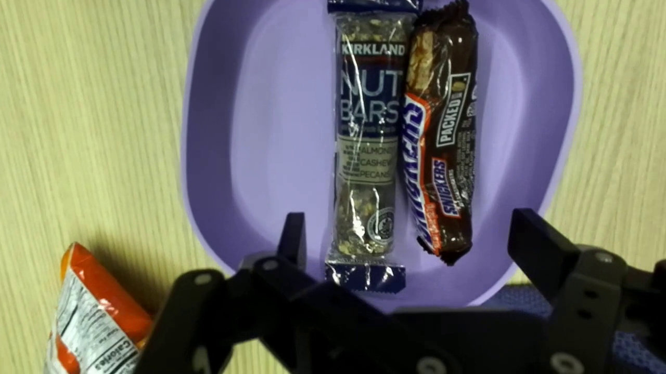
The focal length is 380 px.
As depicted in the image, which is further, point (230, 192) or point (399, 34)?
point (230, 192)

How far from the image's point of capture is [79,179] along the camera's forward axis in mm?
245

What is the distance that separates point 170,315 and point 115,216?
0.186 metres

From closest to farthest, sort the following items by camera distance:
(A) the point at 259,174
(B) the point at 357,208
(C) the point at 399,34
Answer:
(C) the point at 399,34
(B) the point at 357,208
(A) the point at 259,174

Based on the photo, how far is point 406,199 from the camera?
219 mm

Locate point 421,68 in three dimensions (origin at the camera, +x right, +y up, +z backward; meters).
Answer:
(0.039, 0.054, -0.173)

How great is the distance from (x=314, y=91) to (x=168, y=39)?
8.6cm

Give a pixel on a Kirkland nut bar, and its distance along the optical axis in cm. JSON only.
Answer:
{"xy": [367, 156], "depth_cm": 19.1}

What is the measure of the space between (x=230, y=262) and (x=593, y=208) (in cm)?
20.7

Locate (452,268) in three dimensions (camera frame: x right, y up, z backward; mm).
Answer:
(70, -49, -227)

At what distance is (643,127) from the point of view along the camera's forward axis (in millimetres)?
199

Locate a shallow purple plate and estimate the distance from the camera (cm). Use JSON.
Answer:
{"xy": [280, 130], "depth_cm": 22.1}

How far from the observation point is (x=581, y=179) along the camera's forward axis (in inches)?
8.25

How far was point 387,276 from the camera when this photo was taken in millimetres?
214

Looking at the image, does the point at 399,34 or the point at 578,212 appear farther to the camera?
the point at 578,212

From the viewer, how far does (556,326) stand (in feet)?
0.265

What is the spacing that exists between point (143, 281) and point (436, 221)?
0.657 feet

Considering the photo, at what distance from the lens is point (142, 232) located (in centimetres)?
25.0

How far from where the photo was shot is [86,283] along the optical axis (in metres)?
0.229
